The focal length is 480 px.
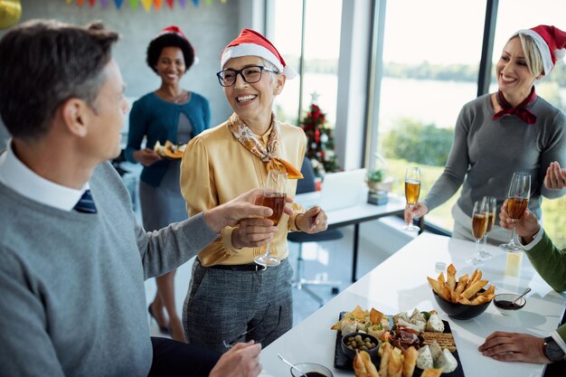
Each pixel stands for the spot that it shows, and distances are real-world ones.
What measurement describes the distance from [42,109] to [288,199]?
92 cm

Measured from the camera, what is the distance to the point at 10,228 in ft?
3.20

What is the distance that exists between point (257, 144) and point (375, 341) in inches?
30.1

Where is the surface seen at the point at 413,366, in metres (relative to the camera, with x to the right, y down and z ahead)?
(0.32, 0.43, 1.18)

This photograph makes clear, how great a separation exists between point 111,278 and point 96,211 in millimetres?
172

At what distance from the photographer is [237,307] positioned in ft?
5.62

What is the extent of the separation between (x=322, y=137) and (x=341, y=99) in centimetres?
50

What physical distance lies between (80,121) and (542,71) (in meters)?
2.08

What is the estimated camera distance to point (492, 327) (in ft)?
5.01

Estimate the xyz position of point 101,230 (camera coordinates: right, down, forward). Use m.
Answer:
(-0.43, 0.10, 1.16)

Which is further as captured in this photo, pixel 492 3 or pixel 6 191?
pixel 492 3

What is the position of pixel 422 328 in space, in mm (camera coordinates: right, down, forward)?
(409, 410, 1418)

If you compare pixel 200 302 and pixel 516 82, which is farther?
pixel 516 82

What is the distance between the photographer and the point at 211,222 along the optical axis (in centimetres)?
146

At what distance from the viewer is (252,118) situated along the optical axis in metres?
1.73

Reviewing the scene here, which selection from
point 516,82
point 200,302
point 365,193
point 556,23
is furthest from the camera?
point 365,193

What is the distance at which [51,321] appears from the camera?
1.03 m

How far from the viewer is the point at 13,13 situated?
11.8ft

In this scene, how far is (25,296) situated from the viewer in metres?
0.96

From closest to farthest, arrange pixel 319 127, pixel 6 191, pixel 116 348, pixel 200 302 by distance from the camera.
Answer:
pixel 6 191
pixel 116 348
pixel 200 302
pixel 319 127

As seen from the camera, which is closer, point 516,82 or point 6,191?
point 6,191

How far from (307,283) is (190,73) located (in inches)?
168

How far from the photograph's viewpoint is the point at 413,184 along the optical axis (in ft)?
6.77
